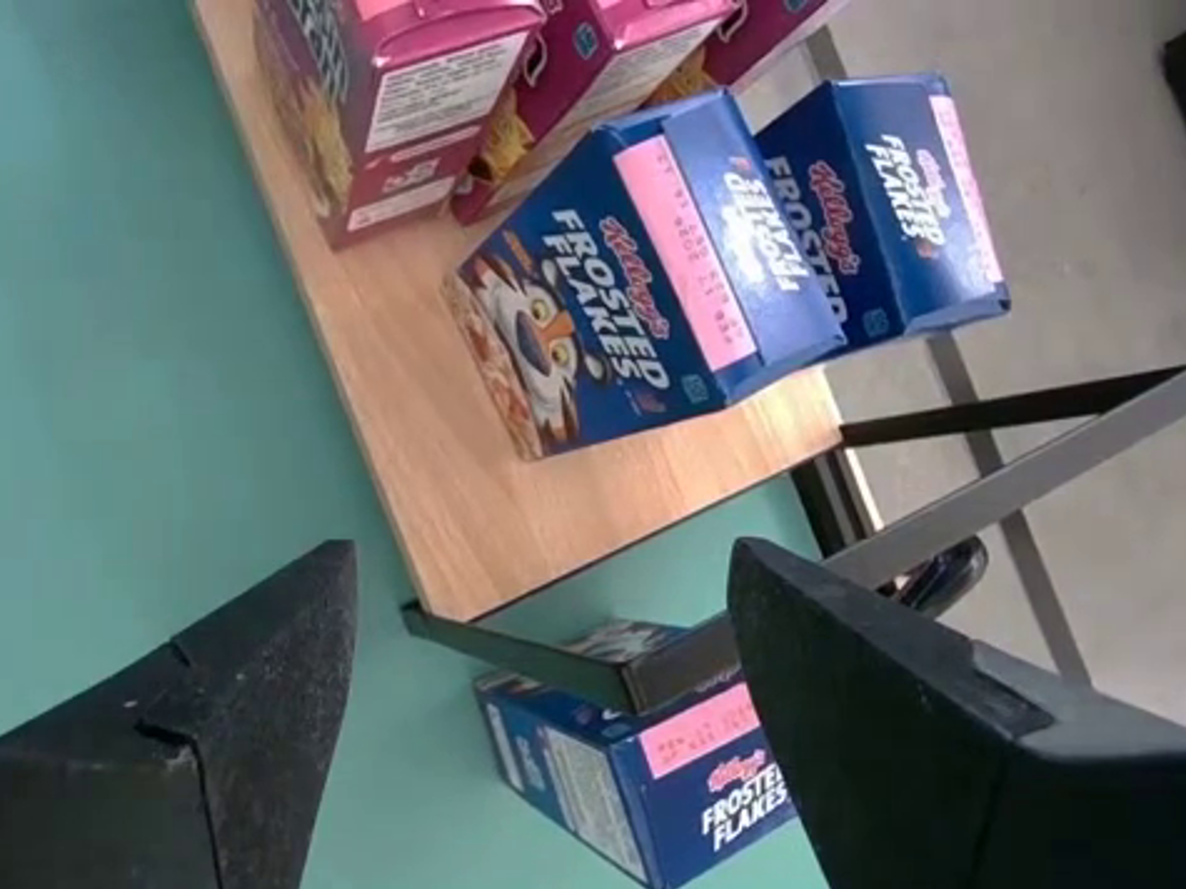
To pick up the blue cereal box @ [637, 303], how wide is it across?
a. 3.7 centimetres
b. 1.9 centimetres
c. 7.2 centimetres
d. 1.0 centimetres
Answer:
c
